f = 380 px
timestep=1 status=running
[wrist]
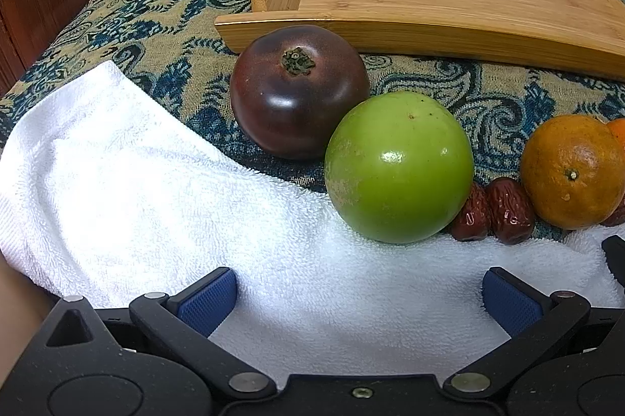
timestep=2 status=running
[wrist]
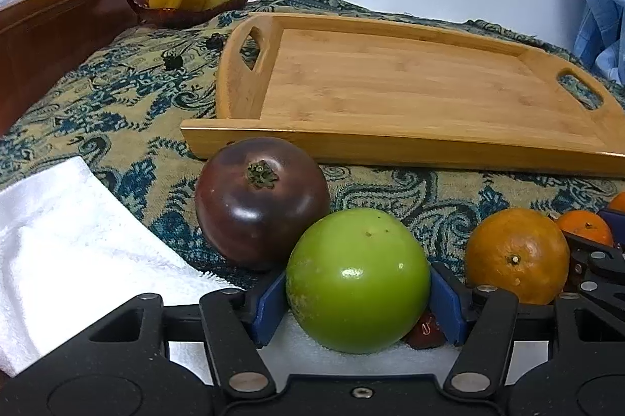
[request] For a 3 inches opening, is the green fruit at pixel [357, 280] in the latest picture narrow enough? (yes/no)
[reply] yes
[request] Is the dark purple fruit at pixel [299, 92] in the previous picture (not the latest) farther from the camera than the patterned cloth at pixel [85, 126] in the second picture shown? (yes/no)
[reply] no
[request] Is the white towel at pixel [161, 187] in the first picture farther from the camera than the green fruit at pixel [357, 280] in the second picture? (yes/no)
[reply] yes
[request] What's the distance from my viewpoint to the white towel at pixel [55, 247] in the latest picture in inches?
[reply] 5.6 inches
